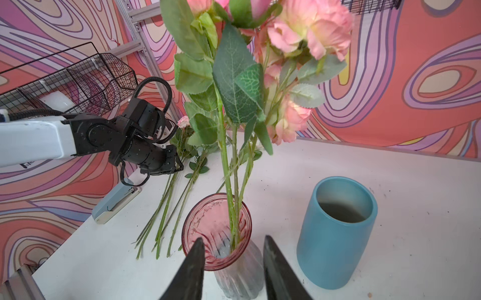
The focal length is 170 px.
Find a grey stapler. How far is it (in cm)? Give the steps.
Location: (122, 193)
Endpoints: (107, 193), (121, 208)
Apparent size = sqrt((121 - 107)**2 + (208 - 193)**2) = 21 px
Physical size ~ 6.5 cm
Distance from the camera = focal length * physical size / apparent size = 170 * 6.5 / 21 = 52.6 cm
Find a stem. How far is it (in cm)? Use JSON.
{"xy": [234, 225], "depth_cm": 23.2}
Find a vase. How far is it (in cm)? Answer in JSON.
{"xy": [238, 282], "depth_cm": 29.5}
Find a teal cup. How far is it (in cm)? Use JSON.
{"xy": [339, 202], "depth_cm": 26.1}
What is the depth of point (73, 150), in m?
0.27
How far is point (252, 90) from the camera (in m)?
0.12
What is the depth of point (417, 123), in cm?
47.2
